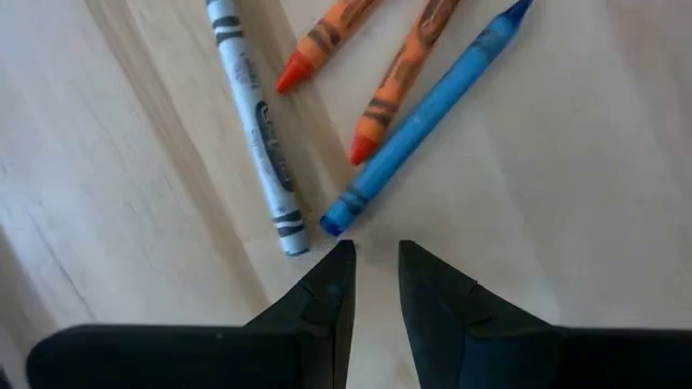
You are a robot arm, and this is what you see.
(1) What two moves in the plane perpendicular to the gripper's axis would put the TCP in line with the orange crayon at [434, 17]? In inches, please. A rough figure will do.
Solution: Shift 1 inch to the right and 3 inches up.
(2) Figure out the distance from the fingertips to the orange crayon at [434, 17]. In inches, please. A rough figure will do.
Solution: I'd put it at 3 inches.
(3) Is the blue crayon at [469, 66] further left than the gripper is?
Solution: no
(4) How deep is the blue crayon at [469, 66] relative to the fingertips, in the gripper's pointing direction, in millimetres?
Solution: 13 millimetres.
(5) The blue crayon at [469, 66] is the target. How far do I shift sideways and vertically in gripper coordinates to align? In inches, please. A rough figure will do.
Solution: In the gripper frame, pointing the fingers straight at the blue crayon at [469, 66] calls for a shift of 1 inch right and 2 inches up.
